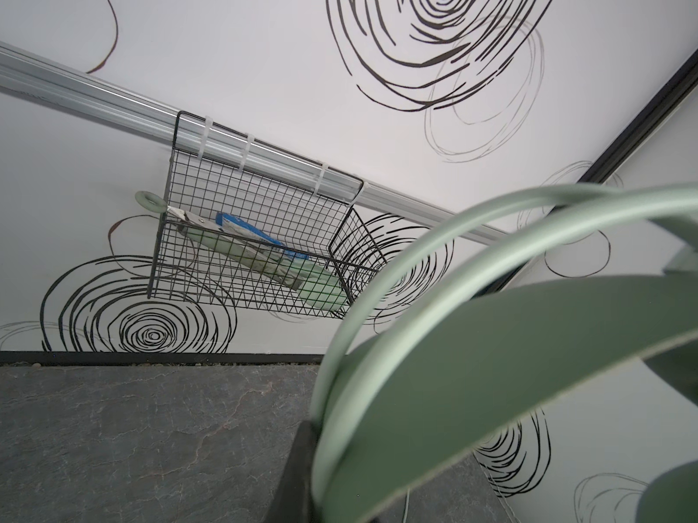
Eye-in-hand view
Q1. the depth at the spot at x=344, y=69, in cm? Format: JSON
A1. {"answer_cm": 38.4}

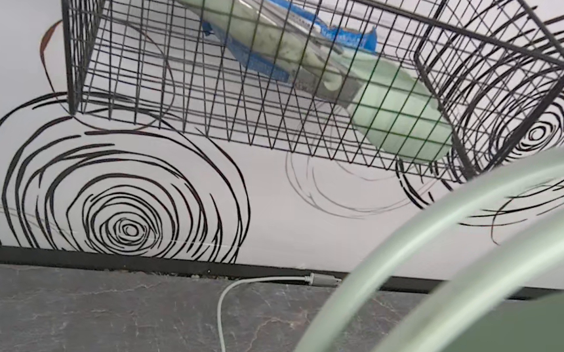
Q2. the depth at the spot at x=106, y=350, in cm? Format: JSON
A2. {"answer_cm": 44.8}

